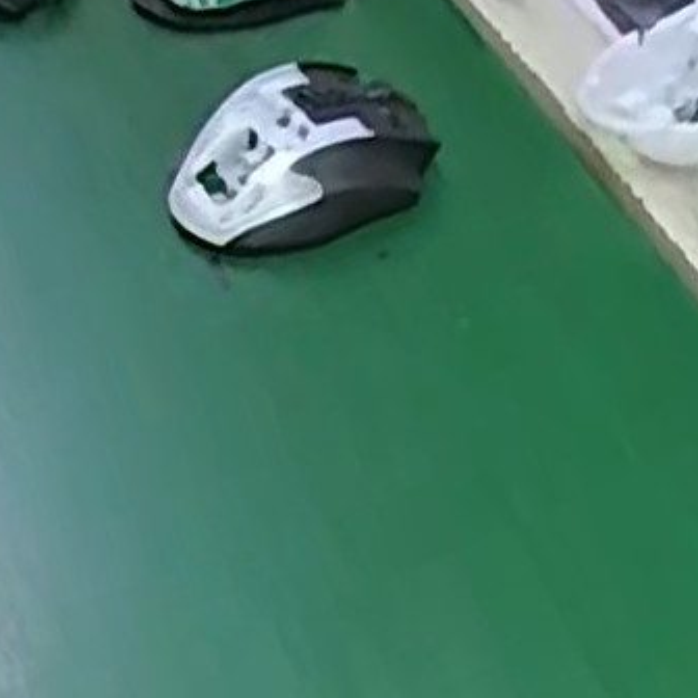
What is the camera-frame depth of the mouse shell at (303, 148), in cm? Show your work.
Edge pixels: (168, 211), (417, 105)
True size across the view ≈ 11.1 cm
Size in pixels = √((417 − 168)² + (211 − 105)²) = 271 px
Focal length ≈ 1370 px
Depth = focal length × true size ÷ size in pixels = 1370 × 11.1 ÷ 271 = 56.1 cm
